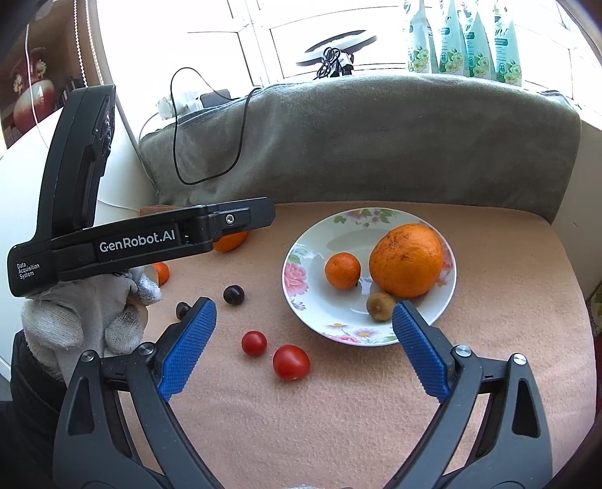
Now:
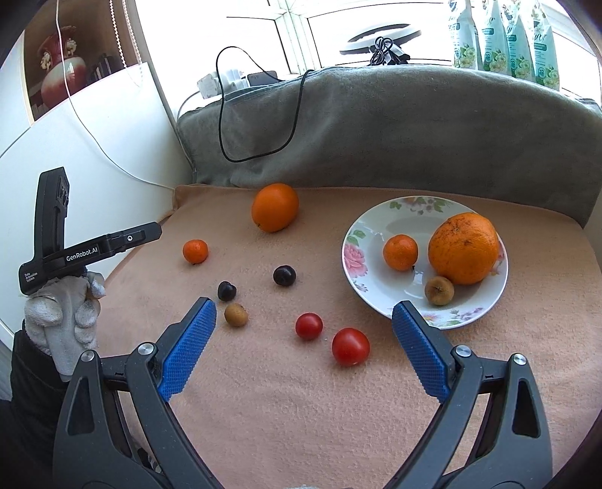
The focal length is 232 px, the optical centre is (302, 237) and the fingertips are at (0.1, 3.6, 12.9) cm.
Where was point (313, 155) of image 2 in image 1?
[260, 174]
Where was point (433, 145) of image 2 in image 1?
[377, 155]
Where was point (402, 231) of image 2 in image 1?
[344, 247]
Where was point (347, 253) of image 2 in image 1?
[287, 272]
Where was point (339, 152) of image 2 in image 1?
[284, 169]
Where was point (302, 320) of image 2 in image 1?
[247, 338]
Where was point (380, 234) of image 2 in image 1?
[319, 252]
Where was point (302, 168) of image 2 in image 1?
[252, 187]
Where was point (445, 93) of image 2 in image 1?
[387, 102]
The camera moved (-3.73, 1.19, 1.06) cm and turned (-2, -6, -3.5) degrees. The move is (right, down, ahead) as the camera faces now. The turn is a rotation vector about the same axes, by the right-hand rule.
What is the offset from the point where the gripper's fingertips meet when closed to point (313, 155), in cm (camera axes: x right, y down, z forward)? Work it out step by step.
Same point in image 1: (260, 174)
Lens distortion: too large to triangulate
Depth by eye ≈ 31.9 cm
Right of the camera ≈ 1.6 cm
Down from the camera ≈ -11.8 cm
Offset = (right, down, depth) - fingertips = (1.6, -11.8, 31.9) - (0.1, 3.6, 12.9) = (1.5, -15.4, 19.0) cm
Between the fingers? no
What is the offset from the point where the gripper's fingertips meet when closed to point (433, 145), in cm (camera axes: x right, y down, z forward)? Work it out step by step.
Same point in image 1: (377, 155)
Lens distortion: too large to triangulate
Depth by eye ≈ 24.4 cm
Right of the camera ≈ 16.6 cm
Down from the camera ≈ -11.7 cm
Offset = (right, down, depth) - fingertips = (16.6, -11.7, 24.4) - (0.1, 3.6, 12.9) = (16.5, -15.3, 11.5) cm
Between the fingers? no
